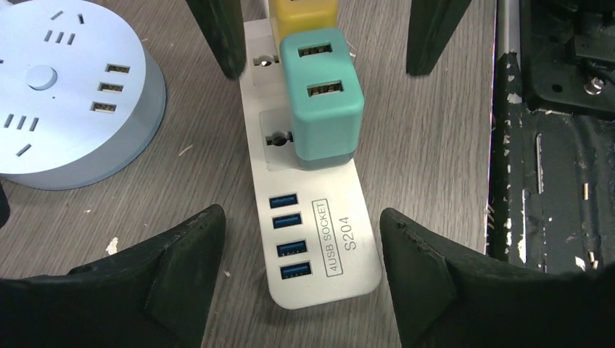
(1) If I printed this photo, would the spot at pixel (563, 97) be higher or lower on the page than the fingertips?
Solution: higher
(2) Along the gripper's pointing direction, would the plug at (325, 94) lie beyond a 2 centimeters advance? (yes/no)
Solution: no
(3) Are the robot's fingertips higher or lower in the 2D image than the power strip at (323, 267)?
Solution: higher
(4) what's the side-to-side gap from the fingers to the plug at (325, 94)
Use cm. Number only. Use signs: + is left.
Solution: -0.9
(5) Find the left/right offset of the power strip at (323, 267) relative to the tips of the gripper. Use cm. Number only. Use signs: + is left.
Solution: -0.9
